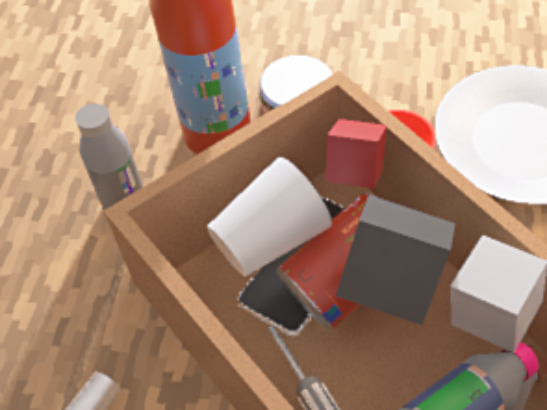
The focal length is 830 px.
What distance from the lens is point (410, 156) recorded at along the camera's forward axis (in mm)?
753

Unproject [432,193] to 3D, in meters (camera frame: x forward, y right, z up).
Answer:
(0.756, 0.146, 0.010)

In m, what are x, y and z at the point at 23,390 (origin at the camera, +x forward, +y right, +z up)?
(0.769, -0.219, -0.164)

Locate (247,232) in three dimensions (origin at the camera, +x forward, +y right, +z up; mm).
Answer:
(690, -21, -23)

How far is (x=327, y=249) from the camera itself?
28.29 inches

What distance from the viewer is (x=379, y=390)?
73.3 cm

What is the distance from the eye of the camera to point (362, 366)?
0.748 meters

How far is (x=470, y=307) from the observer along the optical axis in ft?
2.096

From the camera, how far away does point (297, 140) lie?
2.674ft

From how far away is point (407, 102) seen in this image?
0.937 m

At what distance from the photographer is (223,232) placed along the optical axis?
0.693 m

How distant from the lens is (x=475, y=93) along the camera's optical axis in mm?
920
